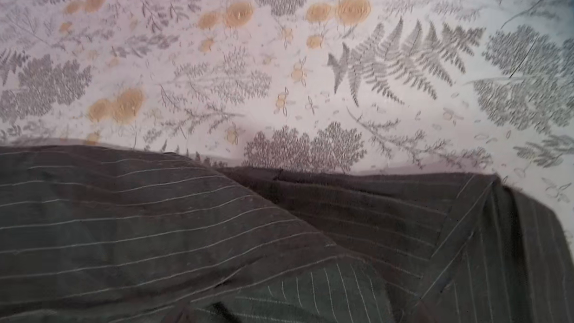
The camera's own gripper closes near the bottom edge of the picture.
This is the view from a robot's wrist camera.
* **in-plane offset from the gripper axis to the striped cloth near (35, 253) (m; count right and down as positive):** -0.25, 0.13
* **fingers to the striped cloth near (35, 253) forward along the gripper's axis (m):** 0.16
